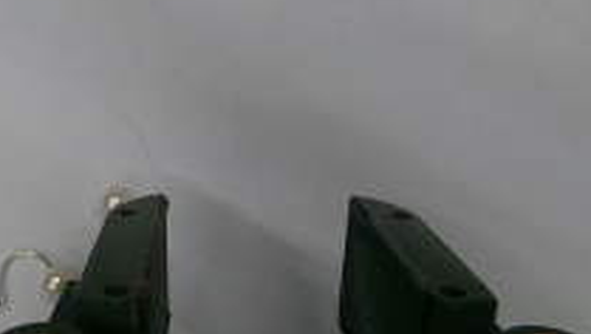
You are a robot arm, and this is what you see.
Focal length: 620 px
Operator: How far is pixel [493, 159] from where the picture was taken, in millimeters? A rough figure will do.
Robot: 131 millimeters or so.
Operator: How far is pixel [467, 247] from where the picture was taken, in millimeters? A rough figure will do.
Robot: 127 millimeters or so.
Operator: How far is pixel [377, 1] from where the picture was taken, in millimeters? A rough figure will do.
Robot: 132 millimeters or so.
